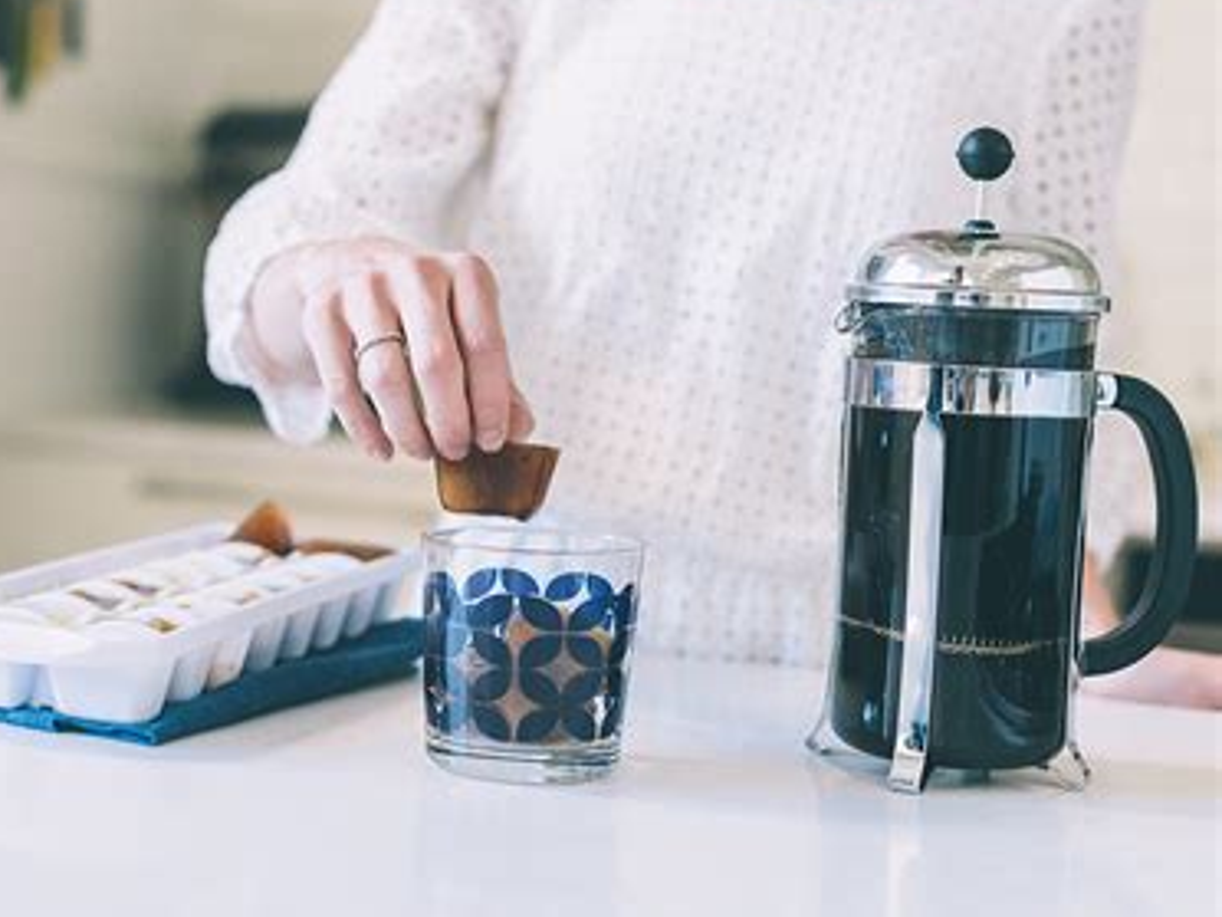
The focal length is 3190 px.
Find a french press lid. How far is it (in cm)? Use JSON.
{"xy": [980, 258], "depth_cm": 121.9}
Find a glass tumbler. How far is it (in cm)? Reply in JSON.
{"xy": [527, 652], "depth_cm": 123.4}
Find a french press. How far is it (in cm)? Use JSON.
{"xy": [980, 497], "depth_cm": 123.7}
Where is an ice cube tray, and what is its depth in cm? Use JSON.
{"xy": [133, 655], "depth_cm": 125.5}
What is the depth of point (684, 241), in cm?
166.3
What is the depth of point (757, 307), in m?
1.652
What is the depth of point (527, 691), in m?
1.236
